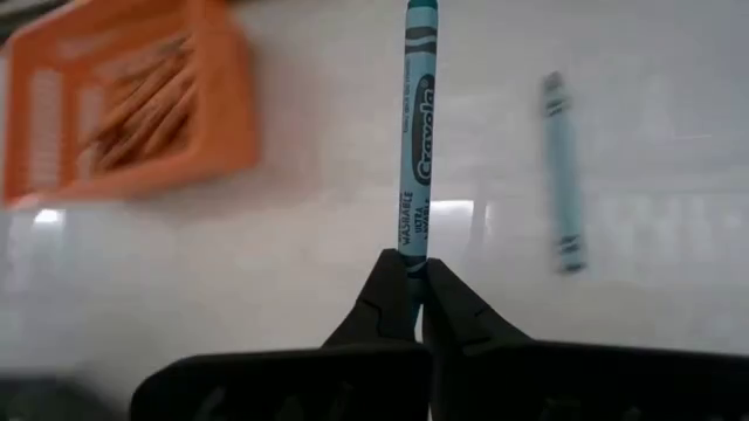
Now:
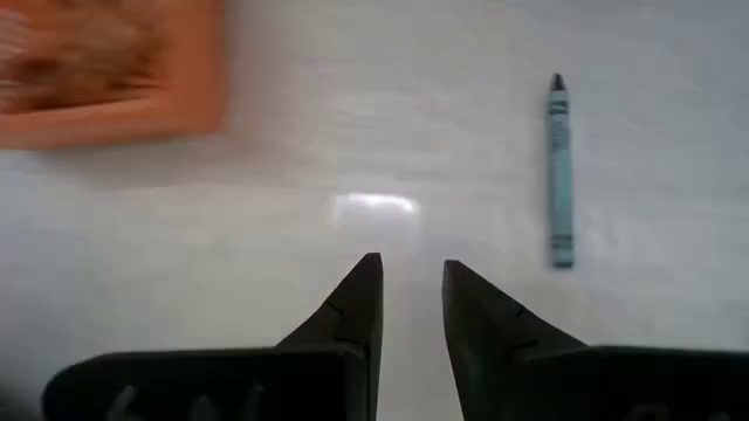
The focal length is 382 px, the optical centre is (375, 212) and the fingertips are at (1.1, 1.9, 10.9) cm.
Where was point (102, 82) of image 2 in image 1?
[159, 138]
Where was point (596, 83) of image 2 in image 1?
[594, 75]
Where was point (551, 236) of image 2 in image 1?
[561, 240]
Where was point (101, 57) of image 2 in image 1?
[157, 118]
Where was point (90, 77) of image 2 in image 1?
[151, 136]
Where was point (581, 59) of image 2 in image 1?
[576, 52]
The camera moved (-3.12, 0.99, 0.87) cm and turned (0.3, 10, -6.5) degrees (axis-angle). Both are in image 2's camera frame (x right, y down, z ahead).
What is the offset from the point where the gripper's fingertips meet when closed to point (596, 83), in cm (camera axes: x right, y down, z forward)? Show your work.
Match in image 1: (594, 75)
Lens distortion: small
With the camera's turn undone = (594, 75) rotated by (-0.3, -10, 6.5) degrees = (525, 108)
Parallax in x = 525 - 596 = -71 px
Pixels from centre = 525 - 375 = 150 px
Depth = (focal length * move right - pixels from centre * move ahead) / parallax = (382 * (-3.12) - 150 * 0.87) / (-71) = (-1191.84 - 130.5) / (-71) = -1322.34 / (-71) = 18.6 cm
Right of the camera: about 10.9 cm
Down from the camera: about -6.4 cm
From the fingertips = (right, down, depth) - fingertips = (10.9, -6.4, 18.6) - (1.1, 1.9, 10.9) = (9.8, -8.3, 7.7) cm
Between the fingers? no
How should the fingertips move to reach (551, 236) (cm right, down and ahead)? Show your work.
Match in image 1: (561, 240)
Lens distortion: small
With the camera's turn undone = (561, 240) rotated by (-0.3, -10, 6.5) degrees = (480, 256)
Parallax in x = 480 - 551 = -71 px
Pixels from centre = 480 - 375 = 105 px
Depth = (focal length * move right - pixels from centre * move ahead) / parallax = (382 * (-3.12) - 105 * 0.87) / (-71) = (-1191.84 - 91.35) / (-71) = -1283.19 / (-71) = 18.1 cm
Right of the camera = (x - centre x) * depth / focal length = (551 - 375) * 18.1 / 382 = 8.3 cm
Down from the camera = (y - centre y) * depth / focal length = (236 - 212) * 18.1 / 382 = 1.1 cm
From the fingertips = (right, down, depth) - fingertips = (8.3, 1.1, 18.1) - (1.1, 1.9, 10.9) = (7.2, -0.8, 7.2) cm
Between the fingers? no
